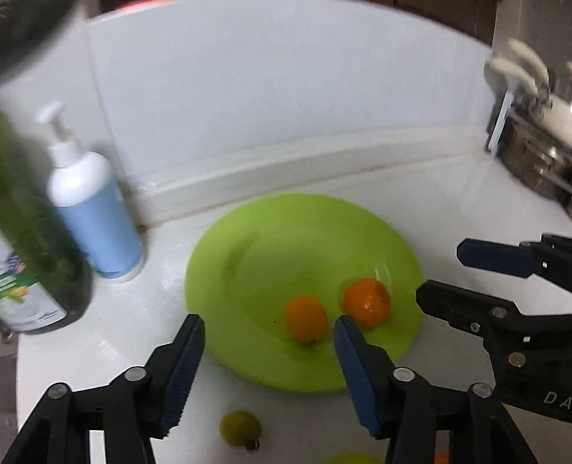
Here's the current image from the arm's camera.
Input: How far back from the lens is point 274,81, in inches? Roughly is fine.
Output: approximately 11 inches
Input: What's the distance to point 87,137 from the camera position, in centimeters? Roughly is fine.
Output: approximately 22 centimeters
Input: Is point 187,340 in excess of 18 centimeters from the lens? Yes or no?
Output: no
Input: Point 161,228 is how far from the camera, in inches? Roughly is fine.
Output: approximately 12 inches
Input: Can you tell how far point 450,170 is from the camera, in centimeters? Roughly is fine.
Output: approximately 44 centimeters
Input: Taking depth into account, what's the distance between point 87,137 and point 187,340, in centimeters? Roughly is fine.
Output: approximately 25 centimeters
